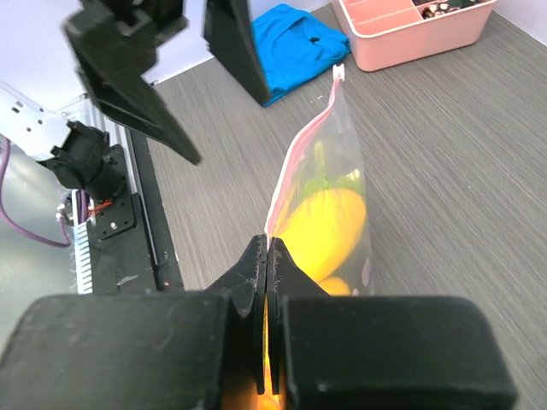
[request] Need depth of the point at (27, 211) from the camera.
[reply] 639 millimeters.
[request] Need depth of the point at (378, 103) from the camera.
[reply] 577 millimeters.
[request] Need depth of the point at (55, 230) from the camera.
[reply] 601 millimeters.
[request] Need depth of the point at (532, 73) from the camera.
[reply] 537 millimeters.
